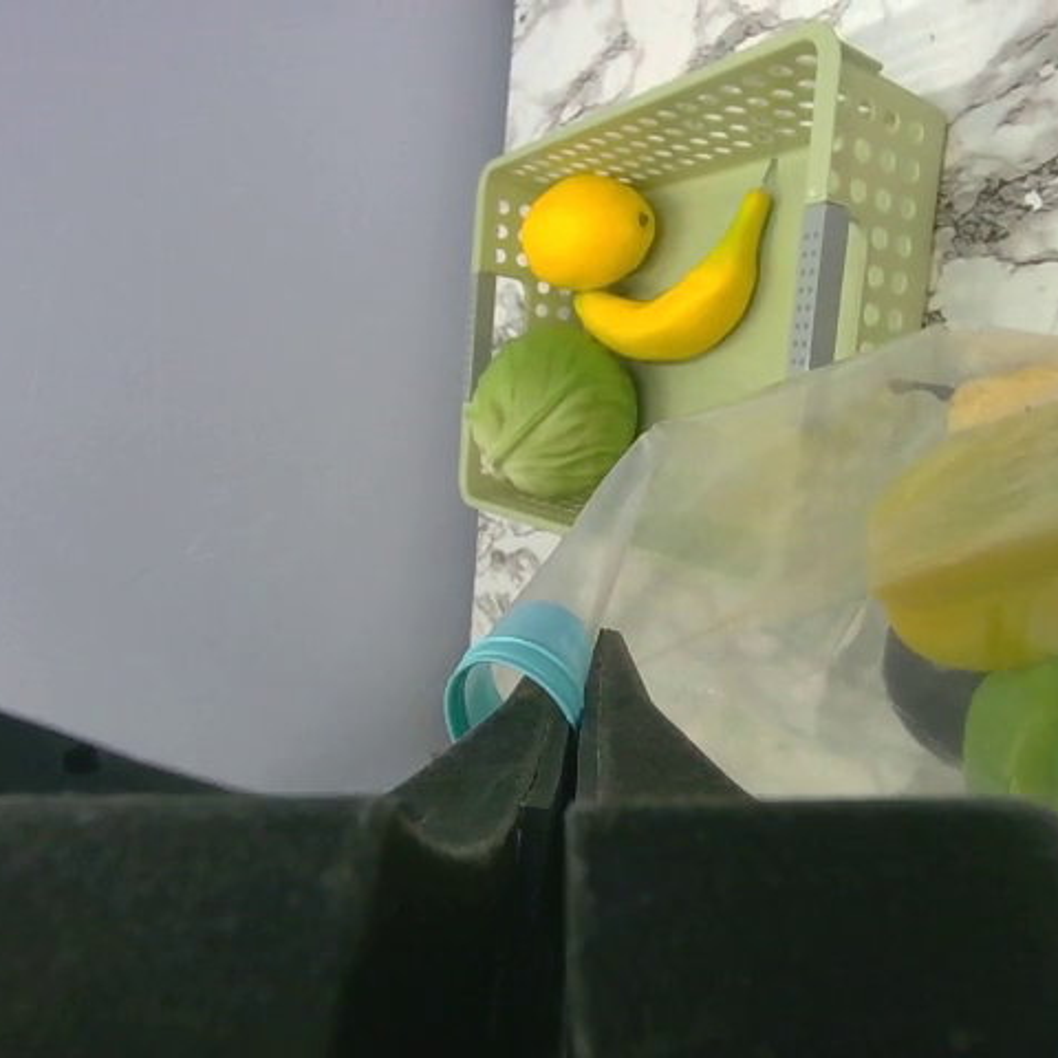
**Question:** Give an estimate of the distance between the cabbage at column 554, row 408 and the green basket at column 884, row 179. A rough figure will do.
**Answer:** Measured point to point, the cabbage at column 554, row 408 and the green basket at column 884, row 179 are 220 millimetres apart.

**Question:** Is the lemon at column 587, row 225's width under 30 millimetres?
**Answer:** Nope

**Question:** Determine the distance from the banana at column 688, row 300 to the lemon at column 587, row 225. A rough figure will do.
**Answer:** The banana at column 688, row 300 and the lemon at column 587, row 225 are 86 millimetres apart.

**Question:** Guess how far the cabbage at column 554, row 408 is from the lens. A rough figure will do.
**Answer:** The photo places the cabbage at column 554, row 408 at a depth of 486 millimetres.

